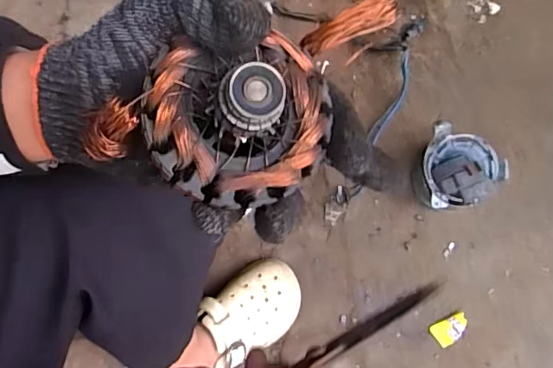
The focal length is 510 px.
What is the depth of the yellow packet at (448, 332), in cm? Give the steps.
Opposite edges: (432, 338), (467, 320)
Actual size ≈ 5.6 cm
Size in pixels = sqrt((467 - 432)^2 + (338 - 320)^2) = 39 px
Depth = focal length * actual size / size in pixels = 510 * 5.6 / 39 = 73.2 cm
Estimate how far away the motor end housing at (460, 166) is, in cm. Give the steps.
Opposite edges: (413, 168), (508, 168)
Actual size ≈ 14.0 cm
Size in pixels = 508 - 413 = 95 px
Depth = focal length * actual size / size in pixels = 510 * 14.0 / 95 = 75.2 cm
